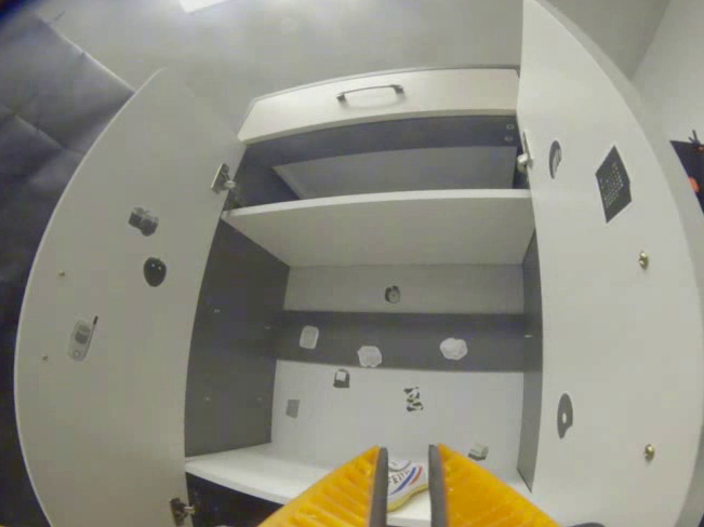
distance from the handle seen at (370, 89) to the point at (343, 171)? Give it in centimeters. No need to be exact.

20 cm or so.

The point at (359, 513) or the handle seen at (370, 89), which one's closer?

Looks like the point at (359, 513).

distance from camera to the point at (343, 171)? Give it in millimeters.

Estimated at 675 mm.

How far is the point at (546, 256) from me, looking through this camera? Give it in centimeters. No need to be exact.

About 32 cm.

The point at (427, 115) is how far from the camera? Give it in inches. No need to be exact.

It's roughly 20 in from the lens.

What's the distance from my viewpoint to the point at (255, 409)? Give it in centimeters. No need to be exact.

About 60 cm from the camera.

